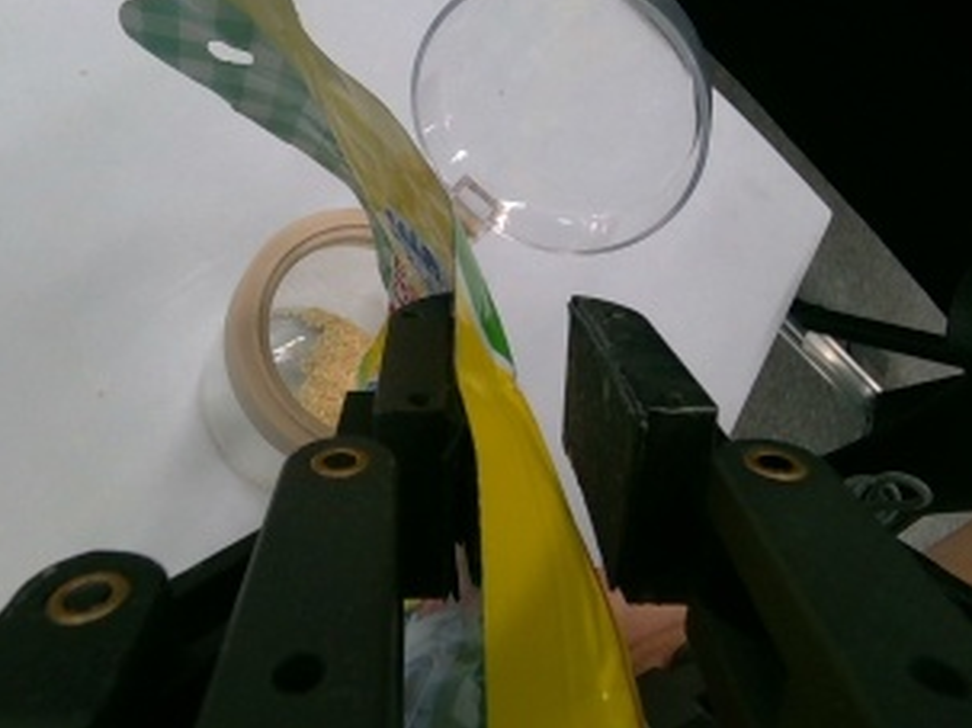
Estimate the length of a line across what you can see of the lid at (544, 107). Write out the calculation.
Actual size ≈ 7.6 cm
Endpoints: (415, 107), (707, 107)
Size in pixels = 707 - 415 = 292 px
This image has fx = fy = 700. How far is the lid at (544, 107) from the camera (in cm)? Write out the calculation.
Depth = focal length · actual size / size in pixels = 700 · 7.6 / 292 = 18.2 cm
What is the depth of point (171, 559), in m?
0.25
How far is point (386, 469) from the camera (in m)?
0.07
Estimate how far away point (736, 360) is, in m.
0.39
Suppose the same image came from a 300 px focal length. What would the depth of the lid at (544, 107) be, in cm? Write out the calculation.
Depth = focal length · actual size / size in pixels = 300 · 7.6 / 292 = 7.8 cm
